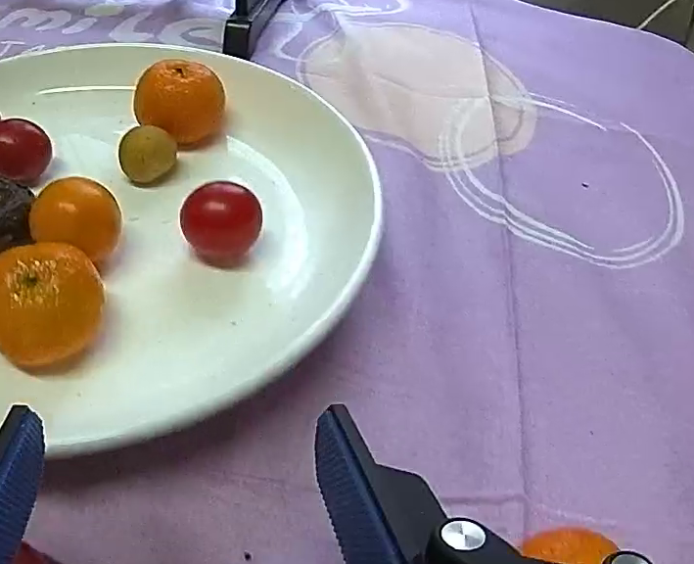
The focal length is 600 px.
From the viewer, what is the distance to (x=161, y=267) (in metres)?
0.225

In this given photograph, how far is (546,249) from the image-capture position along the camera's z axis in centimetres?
27.1

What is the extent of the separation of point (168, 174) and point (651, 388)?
0.759 feet

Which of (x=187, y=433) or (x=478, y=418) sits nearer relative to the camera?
(x=187, y=433)

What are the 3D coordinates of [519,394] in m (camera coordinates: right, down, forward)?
(0.065, 0.041, 0.216)

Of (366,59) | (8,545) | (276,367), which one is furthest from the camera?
(366,59)

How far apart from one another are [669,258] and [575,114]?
0.411ft

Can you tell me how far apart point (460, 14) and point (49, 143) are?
13.33 inches

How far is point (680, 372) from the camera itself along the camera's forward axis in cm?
22.9

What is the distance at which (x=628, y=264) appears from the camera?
27.1 cm

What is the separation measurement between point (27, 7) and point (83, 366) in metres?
0.373

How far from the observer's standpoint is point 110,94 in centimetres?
29.7

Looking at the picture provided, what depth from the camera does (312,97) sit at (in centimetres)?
28.0

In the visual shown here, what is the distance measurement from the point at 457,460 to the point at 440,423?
0.015 metres

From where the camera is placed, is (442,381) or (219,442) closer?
(219,442)

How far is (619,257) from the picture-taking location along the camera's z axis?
0.274 meters

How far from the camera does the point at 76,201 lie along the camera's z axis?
19.8 centimetres

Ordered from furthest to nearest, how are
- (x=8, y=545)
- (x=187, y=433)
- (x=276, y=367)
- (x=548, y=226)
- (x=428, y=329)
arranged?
(x=548, y=226) → (x=428, y=329) → (x=187, y=433) → (x=276, y=367) → (x=8, y=545)

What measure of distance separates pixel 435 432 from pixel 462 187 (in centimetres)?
13.8

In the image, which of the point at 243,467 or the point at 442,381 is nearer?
the point at 243,467

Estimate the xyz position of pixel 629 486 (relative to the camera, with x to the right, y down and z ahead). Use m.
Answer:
(0.106, 0.071, 0.192)

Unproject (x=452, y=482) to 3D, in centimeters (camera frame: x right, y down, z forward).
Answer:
(3.7, 6.4, 18.8)

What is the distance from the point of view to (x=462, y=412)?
20.7cm
